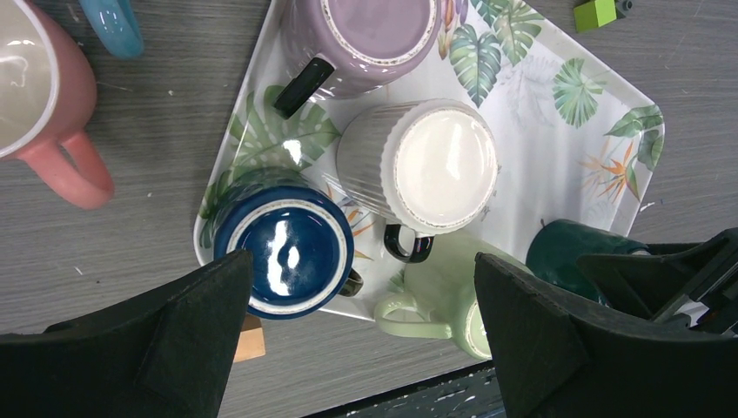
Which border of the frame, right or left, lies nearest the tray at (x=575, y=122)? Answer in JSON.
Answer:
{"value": "right"}
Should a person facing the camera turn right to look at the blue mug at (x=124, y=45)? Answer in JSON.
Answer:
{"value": "yes"}
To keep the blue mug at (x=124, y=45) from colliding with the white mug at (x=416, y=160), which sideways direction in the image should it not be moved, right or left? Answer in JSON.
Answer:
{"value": "right"}
